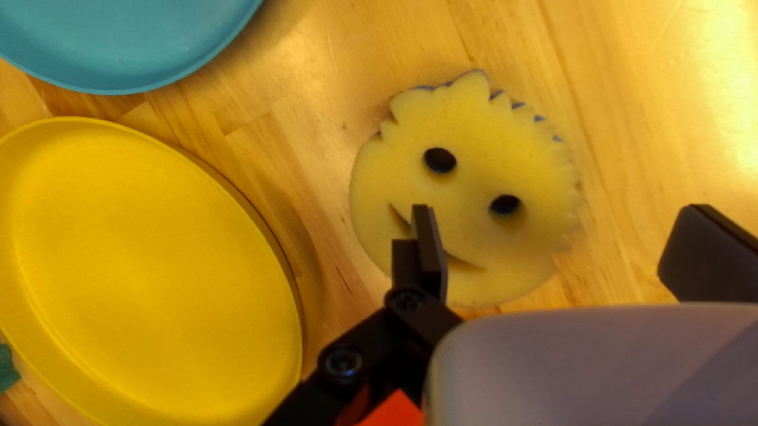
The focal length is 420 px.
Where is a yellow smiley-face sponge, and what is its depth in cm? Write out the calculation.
Position in the image: (474, 189)
Opposite edges: (375, 134), (558, 252)
Span in the image = √((558 - 375)² + (252 - 134)²) = 218 px
Real span ≈ 9.5 cm
Depth = focal length · real span / span in the image = 420 · 9.5 / 218 = 18.3 cm
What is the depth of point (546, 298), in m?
0.23
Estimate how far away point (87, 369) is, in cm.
34.1
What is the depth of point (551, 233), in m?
0.18
